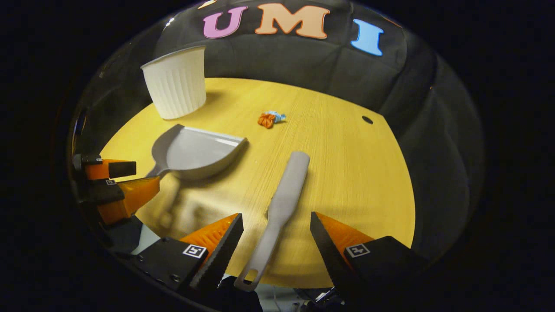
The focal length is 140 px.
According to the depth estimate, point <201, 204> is 197 mm from the camera.
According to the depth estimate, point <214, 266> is 65 mm from the camera.
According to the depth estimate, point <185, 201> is 196 mm from the camera.
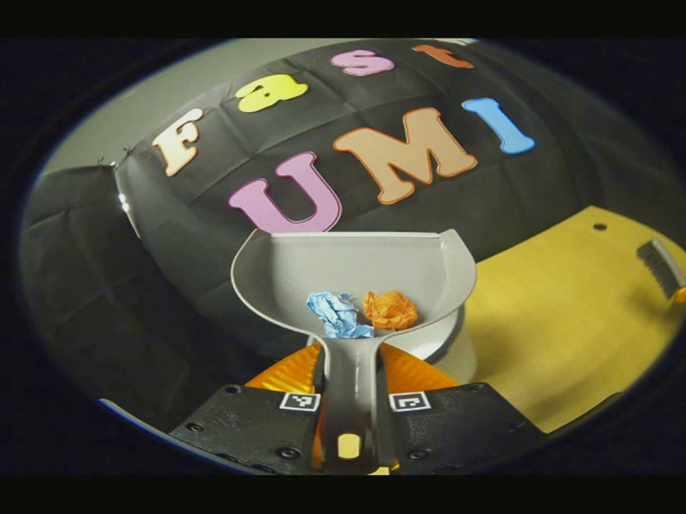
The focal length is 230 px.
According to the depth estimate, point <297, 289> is 178 mm from the camera.
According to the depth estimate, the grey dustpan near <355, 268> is 186 mm from the camera.
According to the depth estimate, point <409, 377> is 88 mm from the camera.
